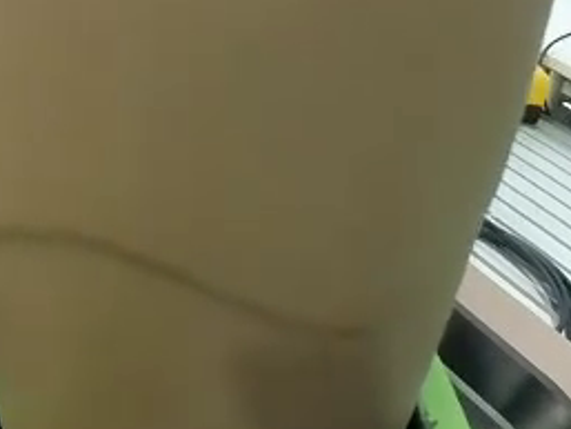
larger camera distance the surface at 96,207 or the surface at 532,125 ... the surface at 532,125
front-most of the surface at 527,145, the surface at 329,243 ... the surface at 329,243
distance from camera to the surface at 27,21 ... 6 cm
